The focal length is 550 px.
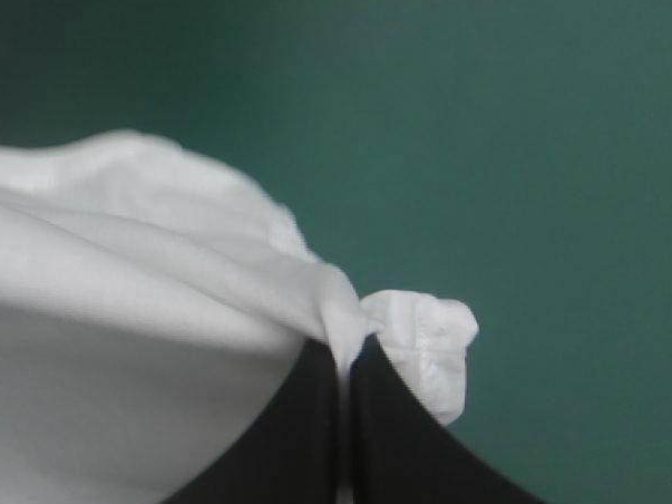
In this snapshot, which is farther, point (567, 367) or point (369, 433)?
point (567, 367)

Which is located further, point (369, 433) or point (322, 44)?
point (322, 44)

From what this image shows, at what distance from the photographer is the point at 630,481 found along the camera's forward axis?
355 mm

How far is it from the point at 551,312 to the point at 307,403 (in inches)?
12.55

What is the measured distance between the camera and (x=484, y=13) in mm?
401

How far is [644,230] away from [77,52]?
0.42 meters

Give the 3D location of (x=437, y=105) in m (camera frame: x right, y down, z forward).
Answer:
(0.073, -0.105, 0.391)

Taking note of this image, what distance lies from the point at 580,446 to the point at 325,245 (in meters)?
0.21

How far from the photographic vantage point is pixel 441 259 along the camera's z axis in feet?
1.23

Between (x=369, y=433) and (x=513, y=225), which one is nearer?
(x=369, y=433)

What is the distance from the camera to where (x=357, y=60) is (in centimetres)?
39.5

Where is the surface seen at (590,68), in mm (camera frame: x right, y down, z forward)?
(182, -132, 395)

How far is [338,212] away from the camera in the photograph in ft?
1.24

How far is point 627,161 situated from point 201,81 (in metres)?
0.31

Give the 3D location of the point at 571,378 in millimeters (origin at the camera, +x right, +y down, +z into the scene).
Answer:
(152, 82, 365)

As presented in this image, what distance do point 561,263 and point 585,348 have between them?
5.7 centimetres

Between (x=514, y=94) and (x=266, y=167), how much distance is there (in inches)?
7.26

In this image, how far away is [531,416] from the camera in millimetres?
361

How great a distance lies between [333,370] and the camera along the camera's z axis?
0.10 meters

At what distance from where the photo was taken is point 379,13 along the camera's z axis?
400mm

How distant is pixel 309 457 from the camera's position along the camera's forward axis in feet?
0.24
